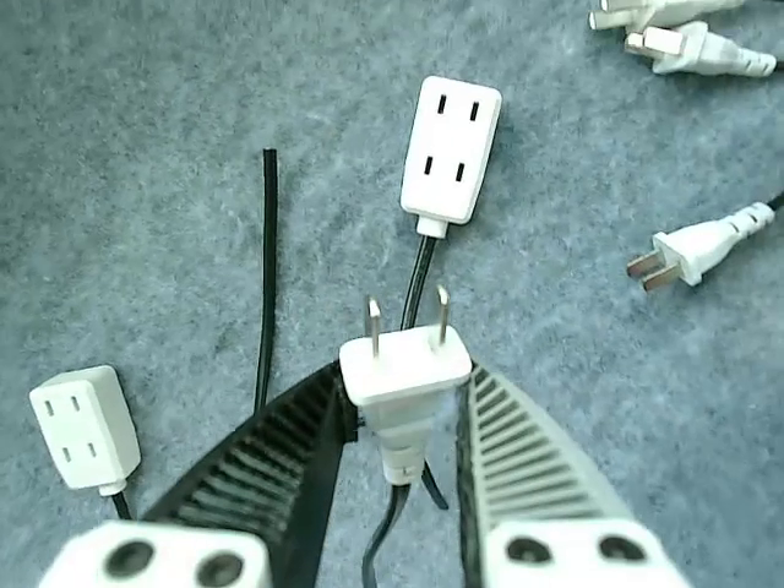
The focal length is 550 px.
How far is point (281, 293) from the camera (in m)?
0.236
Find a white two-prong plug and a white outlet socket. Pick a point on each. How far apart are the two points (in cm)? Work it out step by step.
White two-prong plug: pixel (404, 360), depth ≈ 11.1 cm
White outlet socket: pixel (451, 148), depth ≈ 20.3 cm
Gap in the image plane ≈ 7.0 cm
Depth gap = 20.3 - 11.1 = 9.2 cm
Distance = sqrt(gap in the image plane^2 + depth gap^2) = sqrt(7.0^2 + 9.2^2) = 11.6 cm
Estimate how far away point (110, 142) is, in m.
0.232
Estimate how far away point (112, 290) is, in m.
0.242
